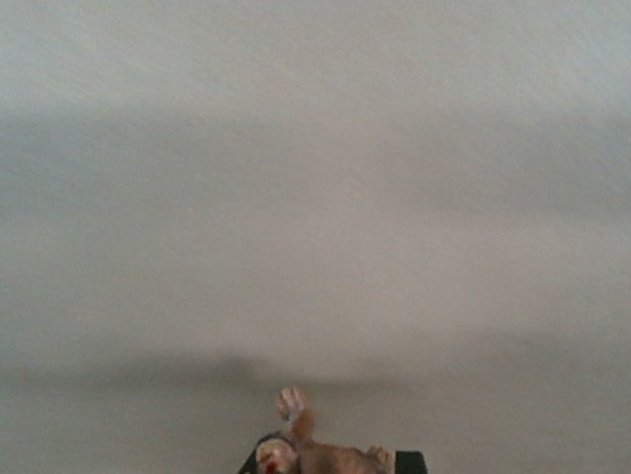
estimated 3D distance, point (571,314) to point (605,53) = 7.9 cm
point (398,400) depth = 19.5 cm
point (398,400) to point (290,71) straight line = 10.9 cm
